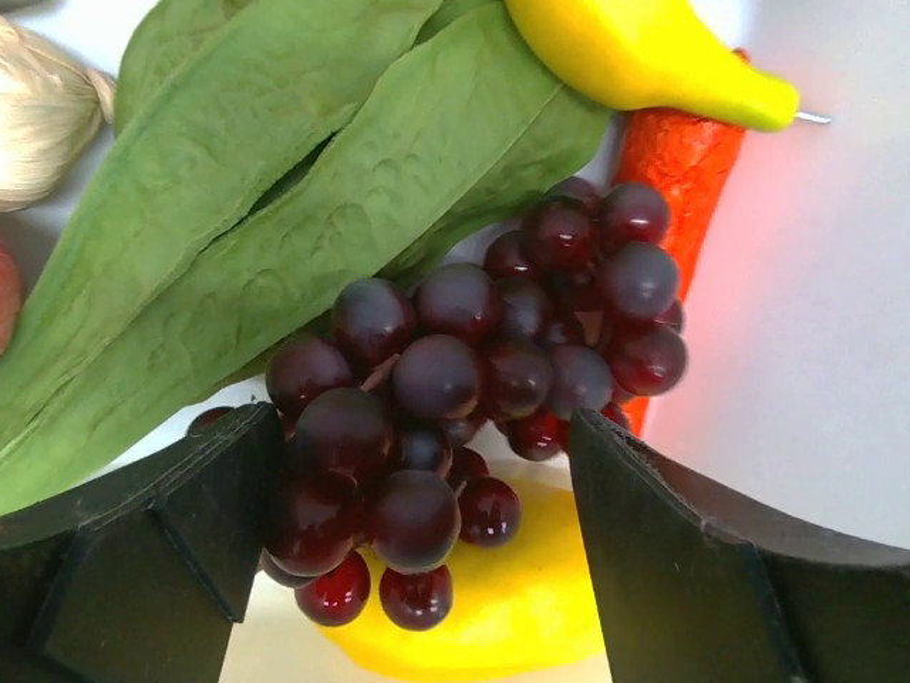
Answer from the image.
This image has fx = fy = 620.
**Q: how far are the fingertips from the dark red wrinkled fruit at <330, 601> in metres? Just the number.**
0.047

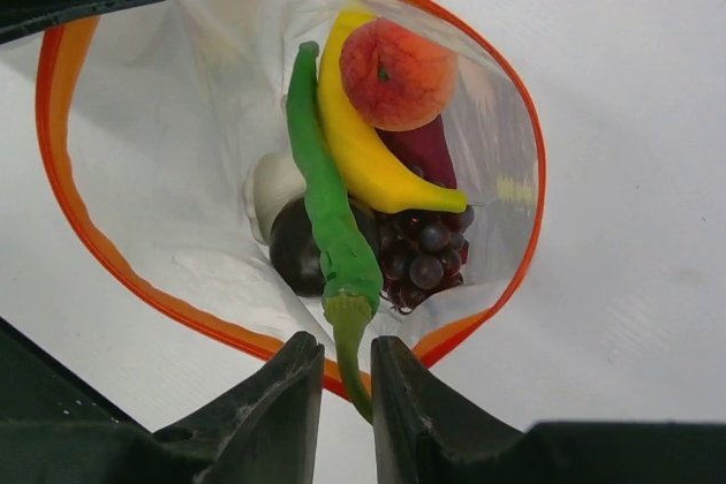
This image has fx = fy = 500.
**Q: how far are the fingertips from the bag at <165, 74> in metres? Just the number.**
0.317

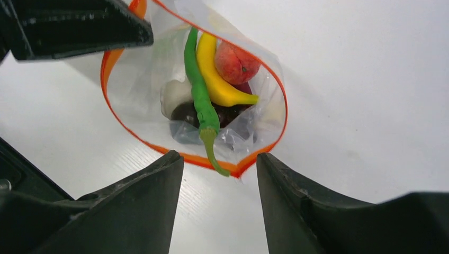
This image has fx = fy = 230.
**Q: how far are the fingertips from the bag at <145, 84> in metres? Just the number.**
0.306

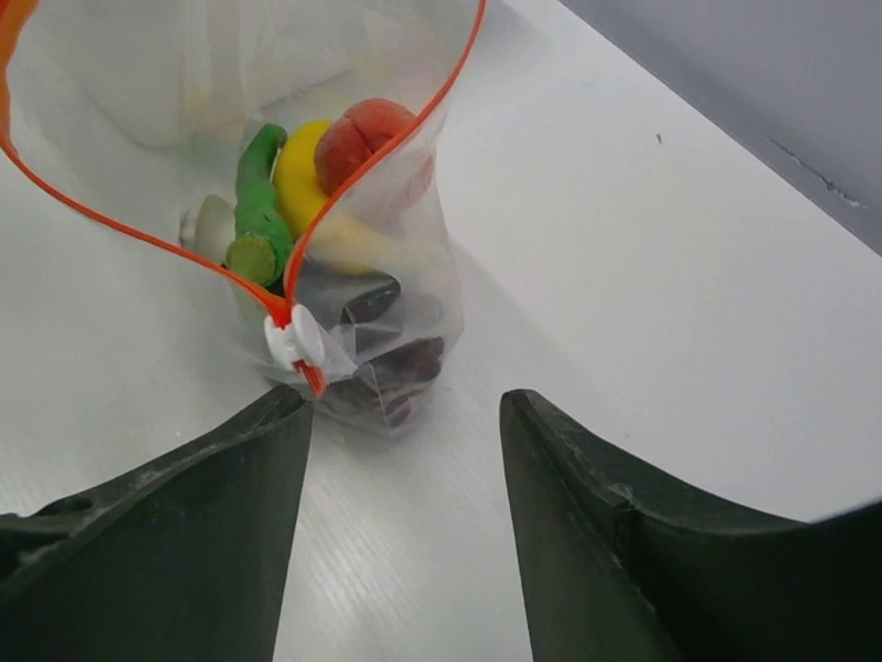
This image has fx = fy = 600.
**Q: how far are the fingertips from the bag at <225, 123> in metres? Just the number.**
0.365

